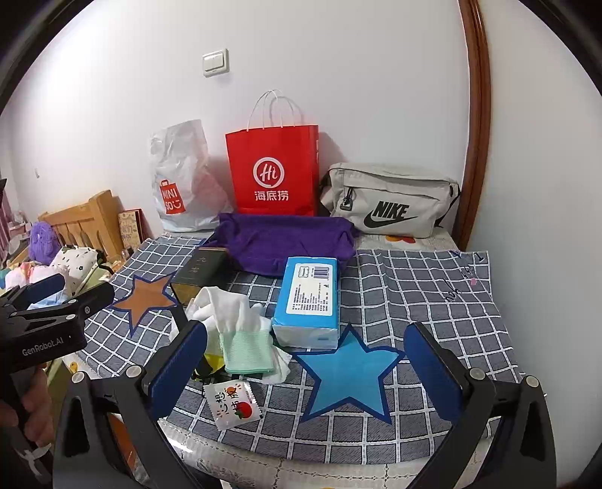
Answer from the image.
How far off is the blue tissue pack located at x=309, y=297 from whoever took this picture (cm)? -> Depth: 33.5 cm.
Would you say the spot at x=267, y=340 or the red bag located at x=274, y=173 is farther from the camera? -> Farther: the red bag located at x=274, y=173
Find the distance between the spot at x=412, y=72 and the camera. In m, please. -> 0.453 m or so.
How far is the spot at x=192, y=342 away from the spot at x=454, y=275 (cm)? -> approx 52.0 cm
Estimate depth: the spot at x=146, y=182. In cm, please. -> It's roughly 74.9 cm from the lens.
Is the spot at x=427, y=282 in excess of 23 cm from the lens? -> Yes
